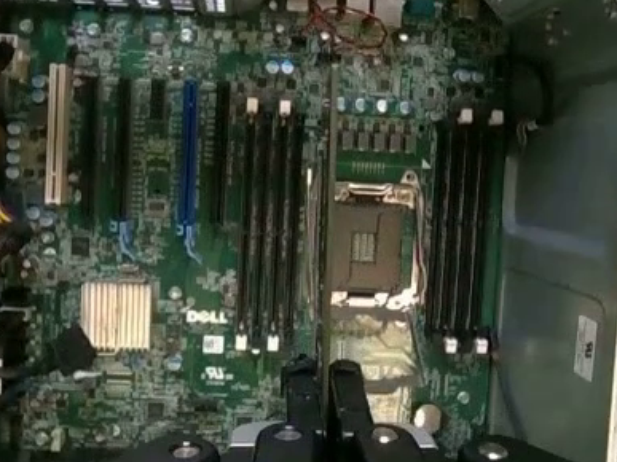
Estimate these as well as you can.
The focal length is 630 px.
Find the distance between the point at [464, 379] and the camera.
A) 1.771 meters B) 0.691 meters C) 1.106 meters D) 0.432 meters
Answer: D
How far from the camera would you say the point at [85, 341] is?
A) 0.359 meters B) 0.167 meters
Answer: A
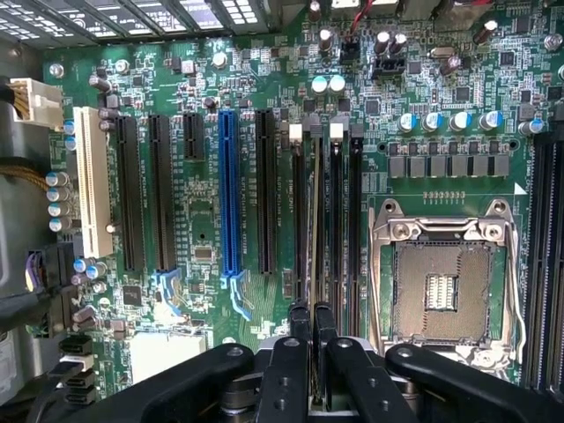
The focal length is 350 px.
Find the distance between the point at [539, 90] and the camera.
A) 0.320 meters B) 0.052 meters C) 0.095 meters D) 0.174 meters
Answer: D
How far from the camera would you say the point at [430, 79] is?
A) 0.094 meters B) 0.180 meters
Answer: B
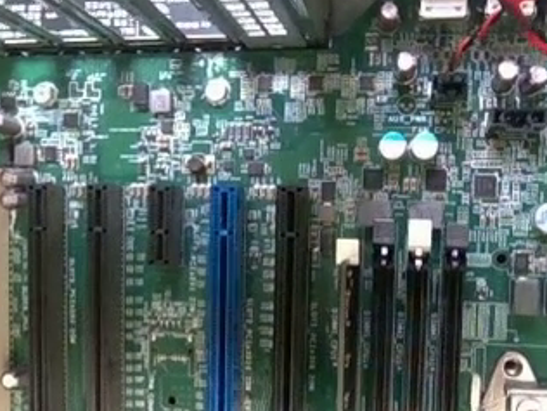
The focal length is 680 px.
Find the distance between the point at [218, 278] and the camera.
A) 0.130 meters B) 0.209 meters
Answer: B
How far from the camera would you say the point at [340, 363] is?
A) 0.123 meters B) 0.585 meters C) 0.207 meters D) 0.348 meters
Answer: C
